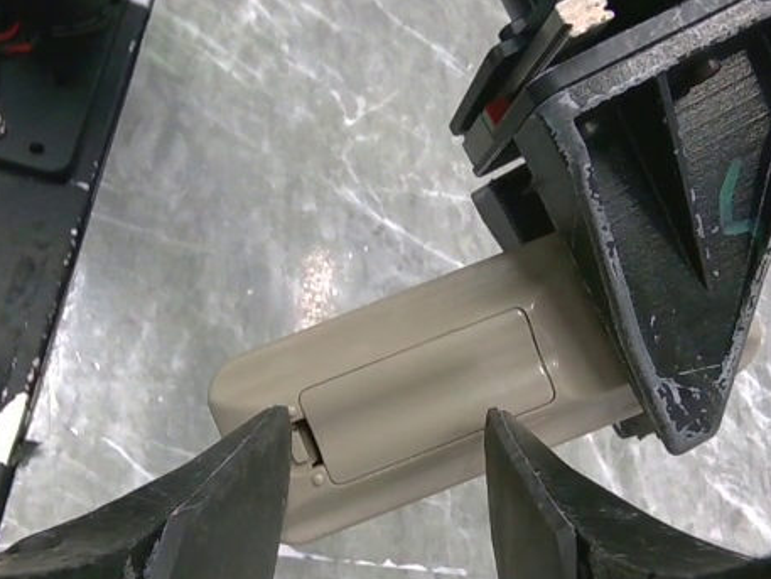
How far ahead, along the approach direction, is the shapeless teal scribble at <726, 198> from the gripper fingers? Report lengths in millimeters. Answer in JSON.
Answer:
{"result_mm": 36}
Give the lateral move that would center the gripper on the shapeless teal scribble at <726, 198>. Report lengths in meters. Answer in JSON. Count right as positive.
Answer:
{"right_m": 0.074}
